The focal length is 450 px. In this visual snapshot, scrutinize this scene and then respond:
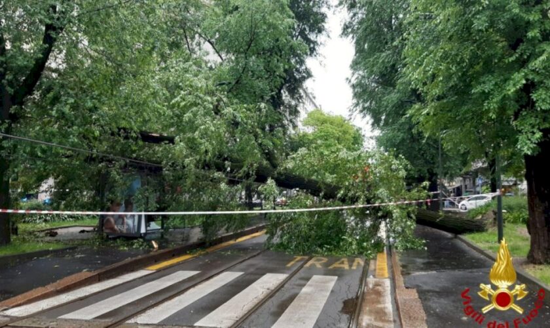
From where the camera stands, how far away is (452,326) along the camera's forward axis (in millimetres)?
5973

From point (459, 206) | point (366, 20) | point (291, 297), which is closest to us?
point (291, 297)

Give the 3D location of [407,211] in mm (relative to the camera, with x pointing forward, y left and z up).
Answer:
(13172, -3846, -1377)

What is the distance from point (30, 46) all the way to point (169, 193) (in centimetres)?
541

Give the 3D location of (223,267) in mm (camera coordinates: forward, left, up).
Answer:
(10961, 1241, -2489)

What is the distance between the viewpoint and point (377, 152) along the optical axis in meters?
13.7

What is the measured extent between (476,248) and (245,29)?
11.9 metres

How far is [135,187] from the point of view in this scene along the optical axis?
1365 cm

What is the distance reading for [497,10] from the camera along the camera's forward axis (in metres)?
8.15

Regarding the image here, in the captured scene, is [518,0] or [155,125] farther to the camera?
[155,125]

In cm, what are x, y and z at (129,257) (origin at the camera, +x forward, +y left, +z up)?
(1135, 364, -233)

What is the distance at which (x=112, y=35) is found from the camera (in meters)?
12.1

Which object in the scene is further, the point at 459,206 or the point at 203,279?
the point at 459,206

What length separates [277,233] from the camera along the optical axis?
1411 centimetres

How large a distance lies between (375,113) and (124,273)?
18.6 m

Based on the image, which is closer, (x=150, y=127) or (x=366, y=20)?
(x=150, y=127)

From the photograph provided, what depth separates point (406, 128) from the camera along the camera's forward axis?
74.7ft

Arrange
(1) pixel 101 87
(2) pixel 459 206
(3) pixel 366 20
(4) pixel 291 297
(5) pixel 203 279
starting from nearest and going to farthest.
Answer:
(4) pixel 291 297
(5) pixel 203 279
(1) pixel 101 87
(3) pixel 366 20
(2) pixel 459 206

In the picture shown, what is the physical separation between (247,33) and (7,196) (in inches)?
429

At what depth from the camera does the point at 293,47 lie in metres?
22.3

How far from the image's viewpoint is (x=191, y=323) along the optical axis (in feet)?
20.3

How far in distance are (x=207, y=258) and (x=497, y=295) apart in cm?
851

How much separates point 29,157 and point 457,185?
225ft
